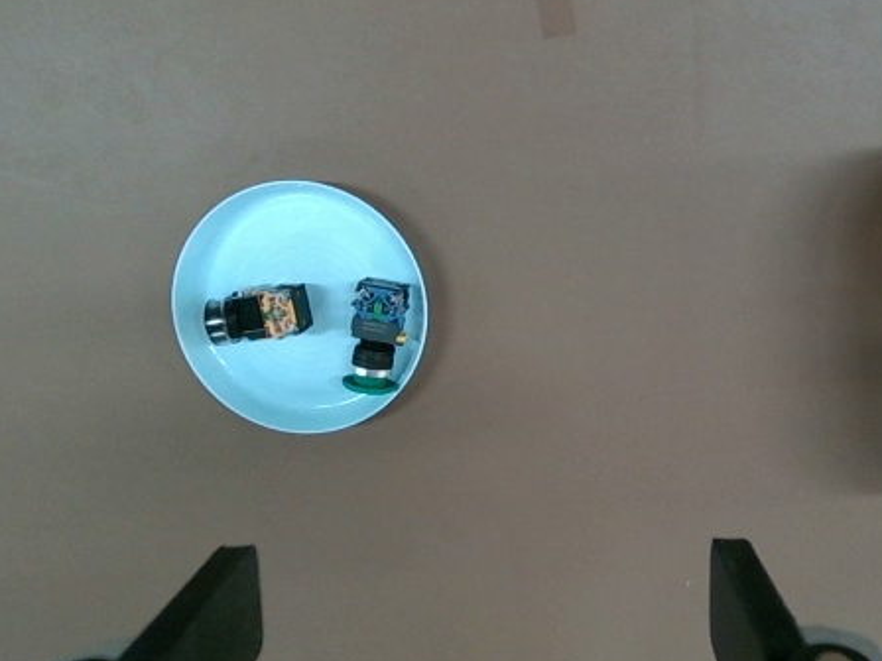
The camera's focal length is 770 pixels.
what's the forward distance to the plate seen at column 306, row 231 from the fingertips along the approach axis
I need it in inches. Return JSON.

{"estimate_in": 15.4}

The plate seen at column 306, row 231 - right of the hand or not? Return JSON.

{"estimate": false}

